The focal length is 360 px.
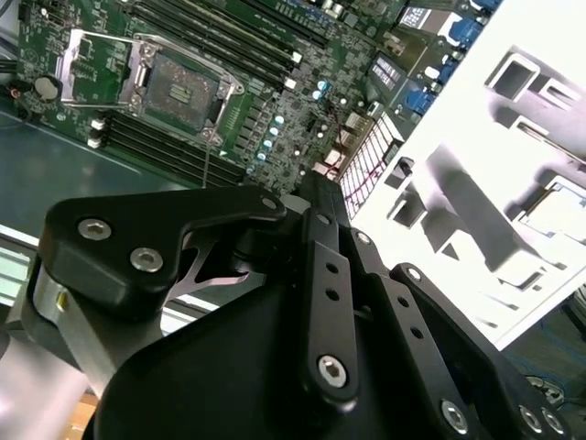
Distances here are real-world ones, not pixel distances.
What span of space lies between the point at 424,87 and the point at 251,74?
0.166 m

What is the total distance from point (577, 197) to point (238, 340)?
43.4 centimetres

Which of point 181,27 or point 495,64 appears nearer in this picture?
point 495,64

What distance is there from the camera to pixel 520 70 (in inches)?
11.78

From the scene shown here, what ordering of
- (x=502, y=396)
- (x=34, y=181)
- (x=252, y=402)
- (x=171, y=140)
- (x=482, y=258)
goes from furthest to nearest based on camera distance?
1. (x=482, y=258)
2. (x=171, y=140)
3. (x=34, y=181)
4. (x=502, y=396)
5. (x=252, y=402)

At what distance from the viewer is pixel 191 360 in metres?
0.063

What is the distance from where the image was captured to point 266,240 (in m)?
0.111

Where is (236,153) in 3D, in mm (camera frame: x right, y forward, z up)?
(-55, 362, 63)

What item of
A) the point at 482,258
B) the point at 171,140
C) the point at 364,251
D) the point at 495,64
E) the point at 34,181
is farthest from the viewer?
the point at 482,258

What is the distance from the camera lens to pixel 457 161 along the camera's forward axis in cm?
37.3

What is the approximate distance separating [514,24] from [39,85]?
374 millimetres

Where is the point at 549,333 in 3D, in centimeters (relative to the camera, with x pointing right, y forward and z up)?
(120.1, 166.9, -54.0)

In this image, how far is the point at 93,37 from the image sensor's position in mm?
312

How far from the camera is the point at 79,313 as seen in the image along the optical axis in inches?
2.81

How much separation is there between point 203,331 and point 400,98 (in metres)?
0.200

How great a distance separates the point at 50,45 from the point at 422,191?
38.4cm

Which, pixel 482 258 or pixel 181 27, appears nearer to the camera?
pixel 181 27

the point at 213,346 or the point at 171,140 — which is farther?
the point at 171,140

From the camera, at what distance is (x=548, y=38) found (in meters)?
0.310

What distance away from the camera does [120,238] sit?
0.251ft

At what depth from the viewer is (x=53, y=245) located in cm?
7.0

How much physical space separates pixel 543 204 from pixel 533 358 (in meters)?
1.813

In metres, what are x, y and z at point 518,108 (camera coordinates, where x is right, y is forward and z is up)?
(0.216, 0.342, 0.103)
